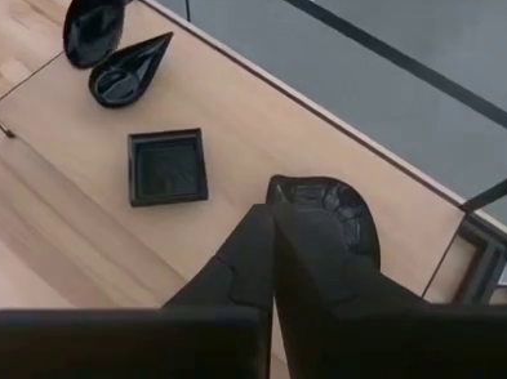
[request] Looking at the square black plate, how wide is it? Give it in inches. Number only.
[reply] 2.4
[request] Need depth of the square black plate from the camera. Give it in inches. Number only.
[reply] 14.2
